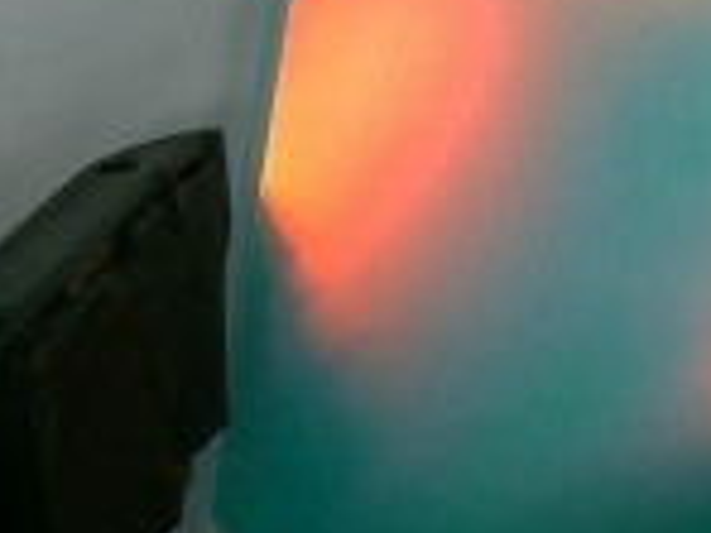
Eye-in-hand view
Query: distance from camera to the iridescent phone case at <655, 180>? A rough figure will do.
Result: 0.09 m
Query: Tell me the distance from the viewpoint to the point at <343, 482>. A rough figure will do.
Result: 0.09 m
Query: Taking depth into account, what's the distance between the point at <655, 175> and the point at <391, 237>? A rough figure will do.
Result: 0.02 m
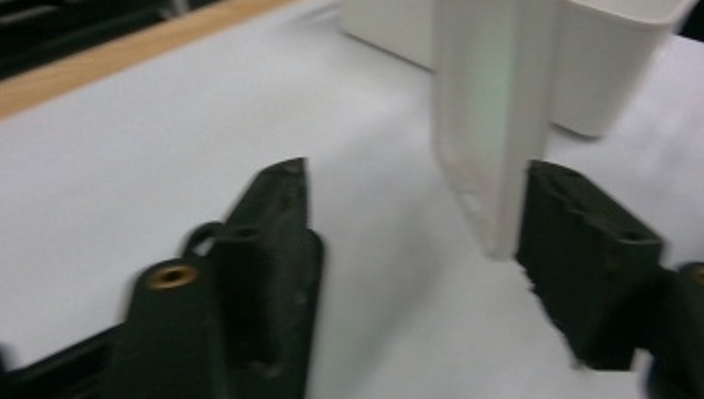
Query: distance from camera to the point at <141, 332>? A rough figure will do.
Result: 0.06 m
Query: Tell me the distance from the viewpoint to the point at <650, 219>. A rough figure will do.
Result: 0.27 m
Query: Taking depth into account, what's the distance between the point at <301, 34> and the point at <362, 284>? A rough figure will do.
Result: 0.29 m
